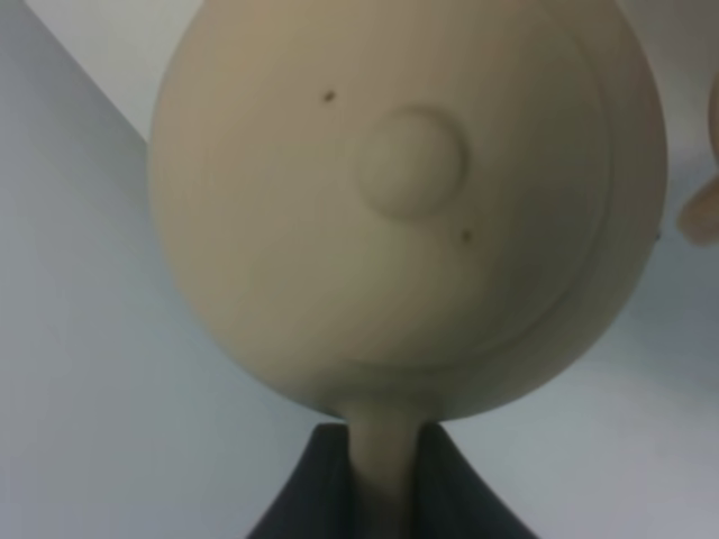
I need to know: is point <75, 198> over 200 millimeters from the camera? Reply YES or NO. YES
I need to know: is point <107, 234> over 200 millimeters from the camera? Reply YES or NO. YES
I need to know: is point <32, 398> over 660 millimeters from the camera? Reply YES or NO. NO
